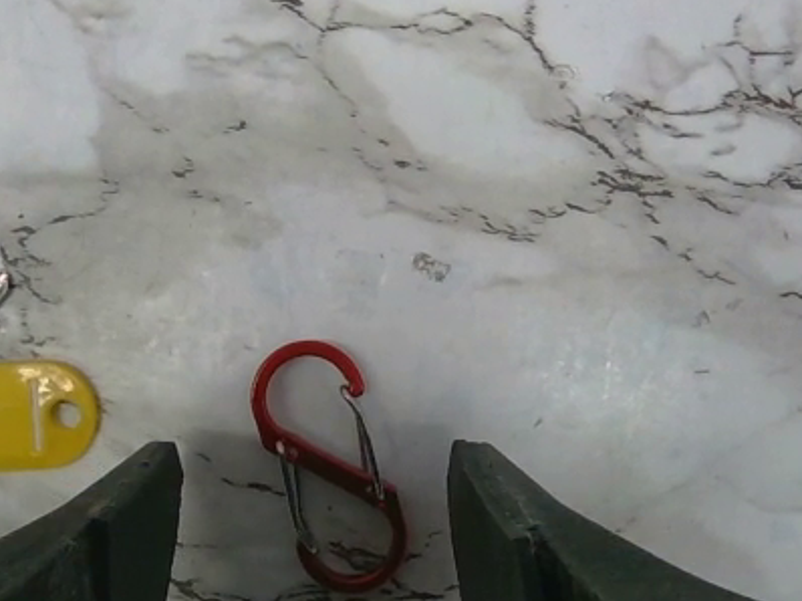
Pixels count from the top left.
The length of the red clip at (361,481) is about 2 in.
